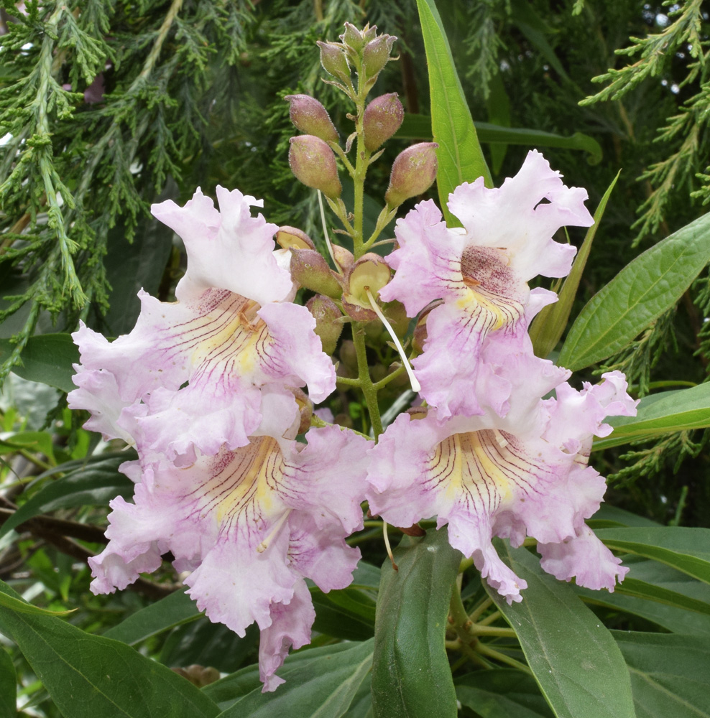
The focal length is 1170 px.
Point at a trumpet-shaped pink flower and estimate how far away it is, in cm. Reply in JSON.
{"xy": [246, 533], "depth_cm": 21.0}
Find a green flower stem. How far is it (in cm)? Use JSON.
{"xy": [366, 378], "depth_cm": 23.0}
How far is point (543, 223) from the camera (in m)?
0.210
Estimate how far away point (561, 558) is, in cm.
21.8
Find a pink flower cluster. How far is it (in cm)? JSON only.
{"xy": [319, 487], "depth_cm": 21.0}
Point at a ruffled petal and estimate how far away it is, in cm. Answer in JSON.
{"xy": [523, 217], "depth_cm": 21.0}
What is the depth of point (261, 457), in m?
0.220
